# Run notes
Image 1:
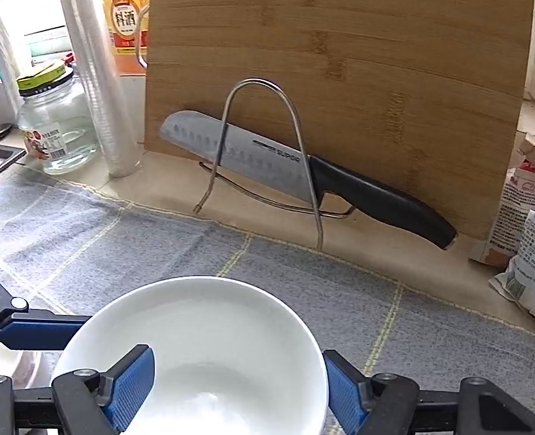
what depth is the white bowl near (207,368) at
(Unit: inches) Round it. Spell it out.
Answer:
Six inches.
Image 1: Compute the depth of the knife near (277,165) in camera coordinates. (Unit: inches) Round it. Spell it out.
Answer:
Fourteen inches.
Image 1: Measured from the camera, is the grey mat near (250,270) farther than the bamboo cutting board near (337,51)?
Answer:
Yes.
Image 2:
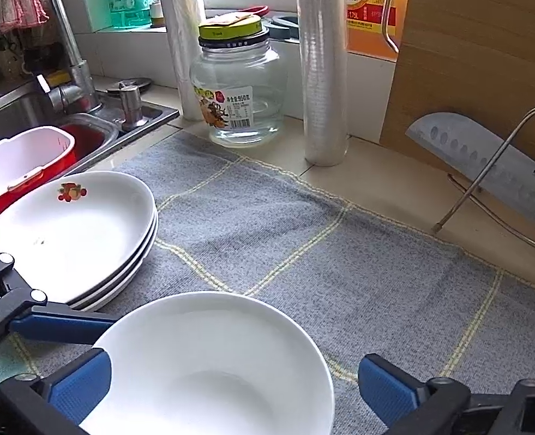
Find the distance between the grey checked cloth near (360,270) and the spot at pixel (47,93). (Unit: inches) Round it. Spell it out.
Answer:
Twenty-four inches.
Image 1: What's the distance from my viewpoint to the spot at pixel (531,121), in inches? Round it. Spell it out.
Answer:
Thirteen inches.
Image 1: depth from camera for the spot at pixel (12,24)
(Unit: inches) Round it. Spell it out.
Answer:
Eighteen inches.
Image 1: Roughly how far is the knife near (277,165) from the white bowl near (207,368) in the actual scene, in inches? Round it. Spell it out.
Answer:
Nine inches.
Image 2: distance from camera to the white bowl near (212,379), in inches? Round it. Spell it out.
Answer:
Six inches.
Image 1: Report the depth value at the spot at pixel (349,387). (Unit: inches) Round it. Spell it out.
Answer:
Four inches.
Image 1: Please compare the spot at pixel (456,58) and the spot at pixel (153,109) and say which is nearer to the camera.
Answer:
The spot at pixel (456,58).
